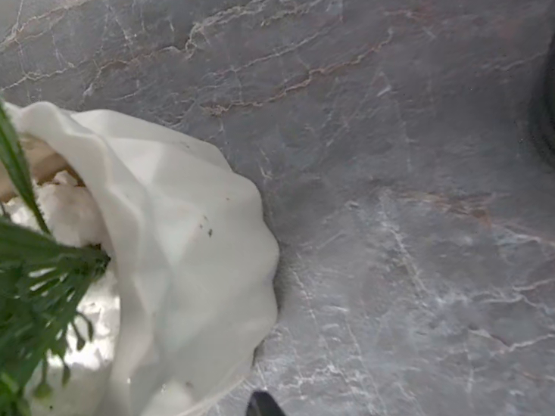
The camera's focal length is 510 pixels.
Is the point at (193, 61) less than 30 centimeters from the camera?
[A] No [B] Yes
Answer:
B
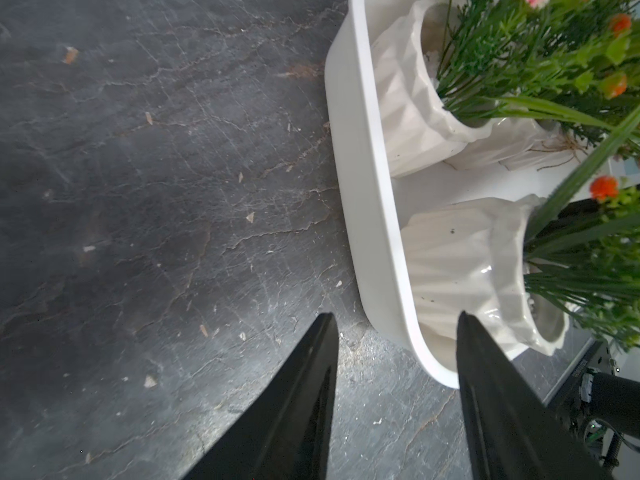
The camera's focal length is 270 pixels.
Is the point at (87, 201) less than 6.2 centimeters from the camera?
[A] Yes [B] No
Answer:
B
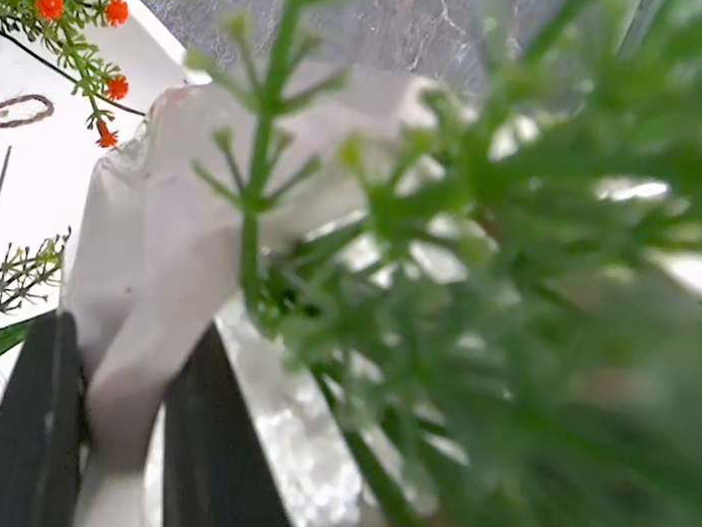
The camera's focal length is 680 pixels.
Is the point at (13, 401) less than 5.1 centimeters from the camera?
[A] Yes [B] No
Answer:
B
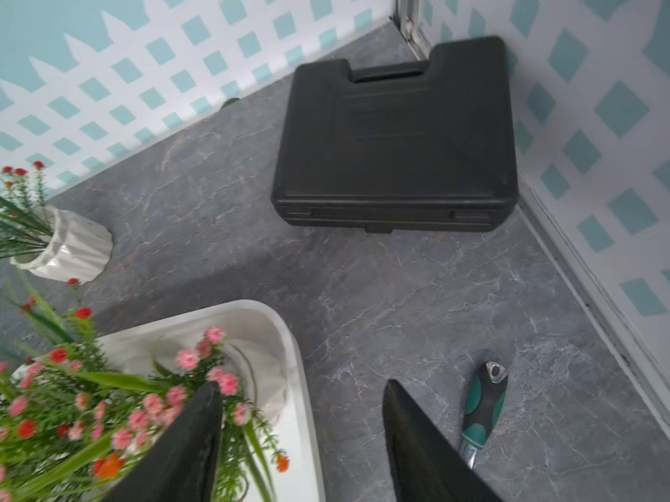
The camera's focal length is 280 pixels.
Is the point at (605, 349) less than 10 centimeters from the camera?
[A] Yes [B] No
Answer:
B
